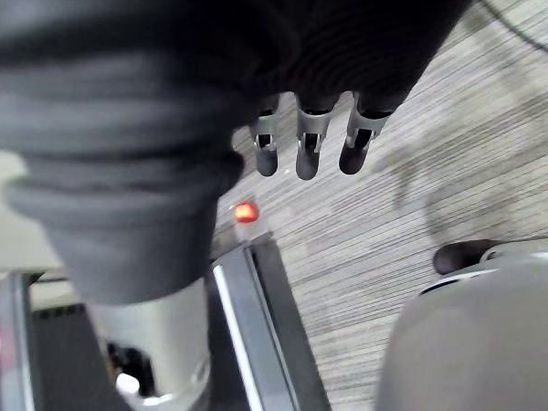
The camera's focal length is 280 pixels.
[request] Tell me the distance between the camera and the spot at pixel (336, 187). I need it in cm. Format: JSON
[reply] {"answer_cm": 64.6}
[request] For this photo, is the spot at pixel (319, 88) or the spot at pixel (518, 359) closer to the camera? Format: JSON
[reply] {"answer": "spot at pixel (319, 88)"}
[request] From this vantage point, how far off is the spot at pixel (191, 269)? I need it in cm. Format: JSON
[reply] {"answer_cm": 6.6}
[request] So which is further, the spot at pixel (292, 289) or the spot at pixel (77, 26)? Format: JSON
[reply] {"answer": "spot at pixel (292, 289)"}
